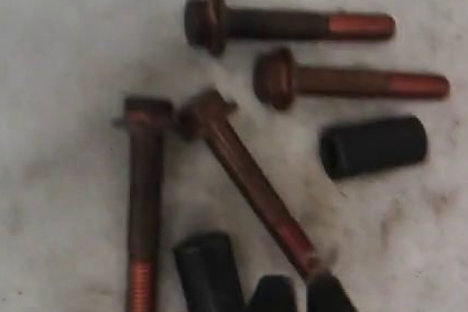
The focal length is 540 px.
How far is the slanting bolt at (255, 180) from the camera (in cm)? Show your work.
Physical size ≈ 6.7 cm
Edges: (189, 100), (317, 255)
Size in pixels = √((317 - 189)² + (255 - 100)²) = 201 px
Depth = focal length · physical size / size in pixels = 540 · 6.7 / 201 = 18.0 cm
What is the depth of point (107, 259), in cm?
16.8
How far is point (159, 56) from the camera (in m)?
0.17
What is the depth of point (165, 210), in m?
0.17
